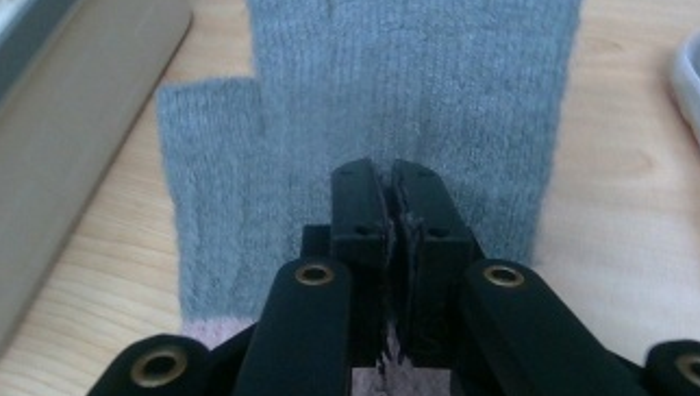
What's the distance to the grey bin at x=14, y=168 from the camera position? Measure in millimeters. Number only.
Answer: 191
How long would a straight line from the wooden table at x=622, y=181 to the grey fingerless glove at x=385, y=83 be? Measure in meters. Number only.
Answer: 0.12
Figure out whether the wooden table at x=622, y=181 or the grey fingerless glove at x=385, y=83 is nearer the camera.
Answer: grey fingerless glove
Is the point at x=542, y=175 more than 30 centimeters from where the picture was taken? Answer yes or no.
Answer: no
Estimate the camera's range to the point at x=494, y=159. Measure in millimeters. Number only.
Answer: 132
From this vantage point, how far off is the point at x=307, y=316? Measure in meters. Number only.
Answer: 0.06
